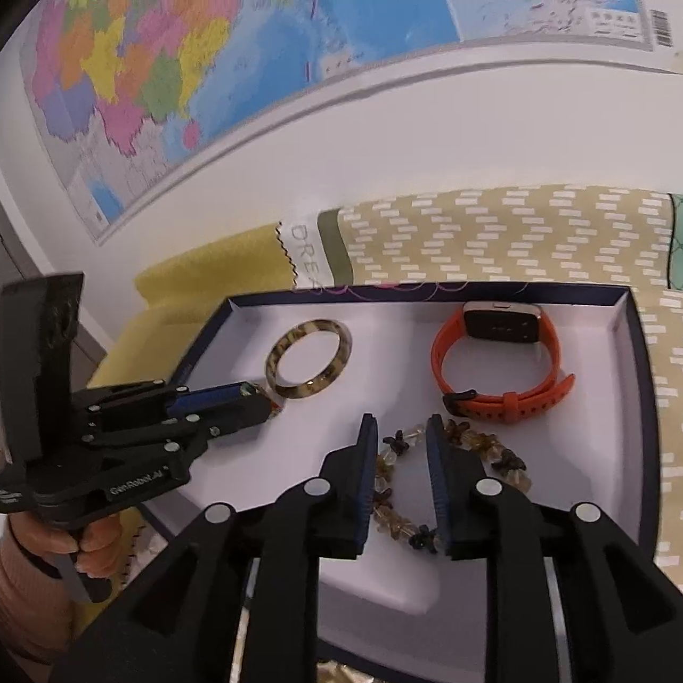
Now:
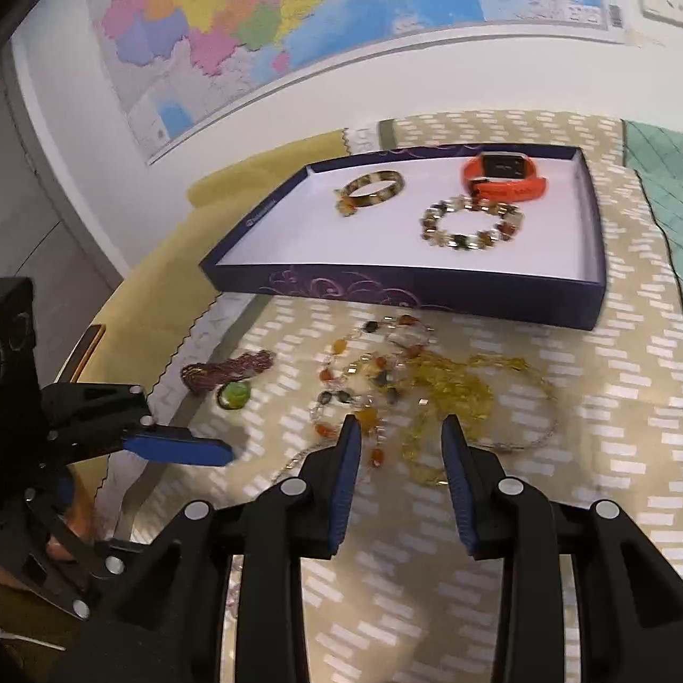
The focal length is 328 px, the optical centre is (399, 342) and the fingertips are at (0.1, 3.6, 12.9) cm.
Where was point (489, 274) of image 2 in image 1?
out of view
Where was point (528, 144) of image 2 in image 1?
[543, 280]
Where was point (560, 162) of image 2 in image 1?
[593, 309]
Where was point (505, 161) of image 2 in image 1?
[507, 322]
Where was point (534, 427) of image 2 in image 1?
out of view
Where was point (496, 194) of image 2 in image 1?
[489, 419]
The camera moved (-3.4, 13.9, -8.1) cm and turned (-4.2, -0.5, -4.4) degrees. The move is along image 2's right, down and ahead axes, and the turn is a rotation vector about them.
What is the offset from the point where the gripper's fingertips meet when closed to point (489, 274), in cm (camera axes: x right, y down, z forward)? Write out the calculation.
Match in image 1: out of view, so can't triangulate
Estimated depth ≈ 14.3 cm
Right of the camera ≈ 4.1 cm
Down from the camera ≈ -3.1 cm
Offset = (right, down, depth) − fingertips = (4.1, -3.1, 14.3) − (0.1, 3.6, 12.9) = (4.0, -6.7, 1.4) cm
Between the fingers? no
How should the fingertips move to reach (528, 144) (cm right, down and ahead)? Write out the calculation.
Match in image 1: (543, 280)
Lens distortion: too large to triangulate
Estimated depth ≈ 23.3 cm
Right of the camera ≈ 11.4 cm
Down from the camera ≈ -17.4 cm
Offset = (right, down, depth) − fingertips = (11.4, -17.4, 23.3) − (0.1, 3.6, 12.9) = (11.3, -21.0, 10.4) cm
Between the fingers? no
